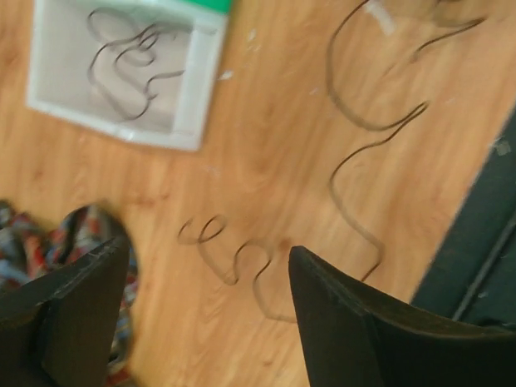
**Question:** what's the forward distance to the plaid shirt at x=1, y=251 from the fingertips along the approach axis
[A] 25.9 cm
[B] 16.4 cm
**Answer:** B

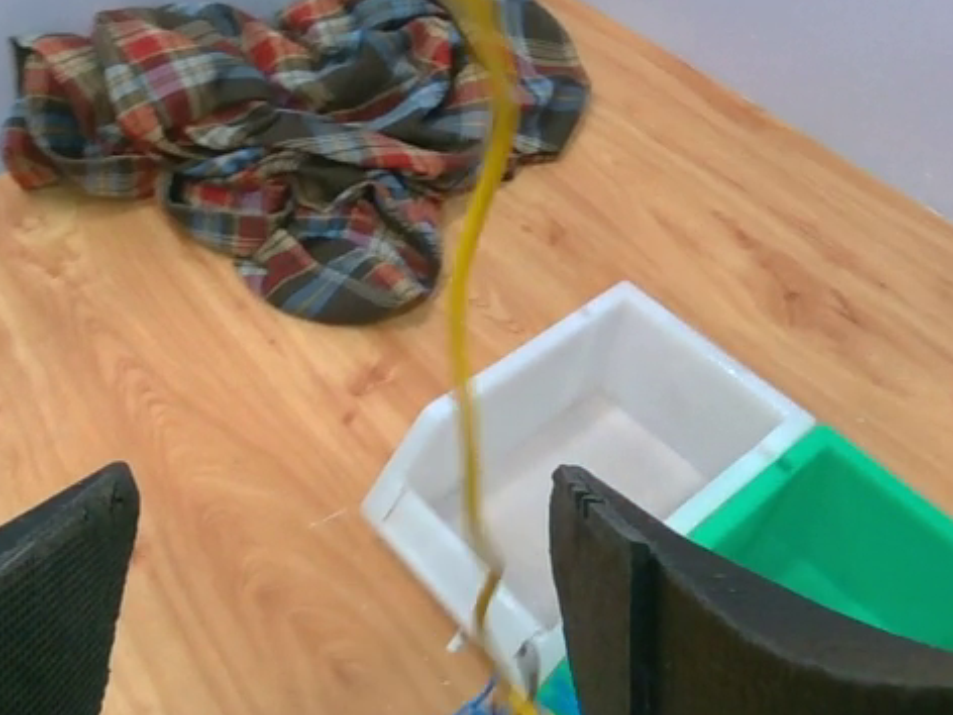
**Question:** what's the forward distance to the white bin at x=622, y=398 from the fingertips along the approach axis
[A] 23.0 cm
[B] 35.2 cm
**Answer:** A

